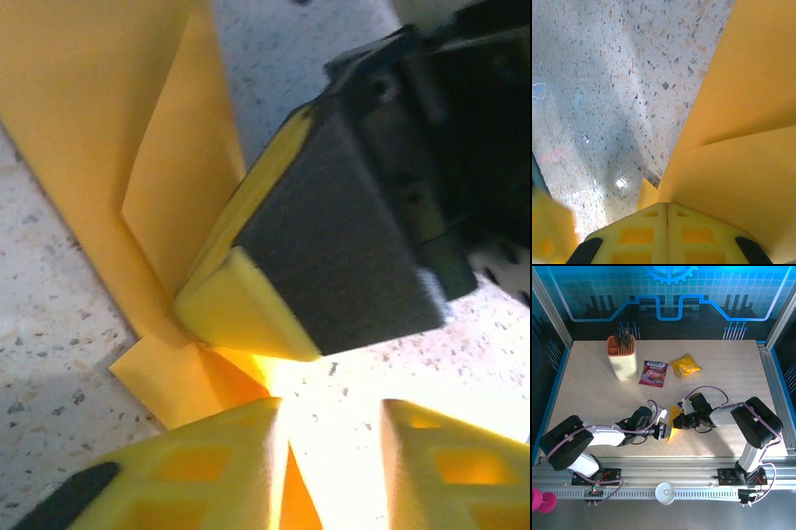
Only counting the approach direction, the sheet at (95, 133) is forward of the fingertip plane by 6cm.
To point right at the sheet at (95, 133), I need to shift 7cm left and 5cm up.
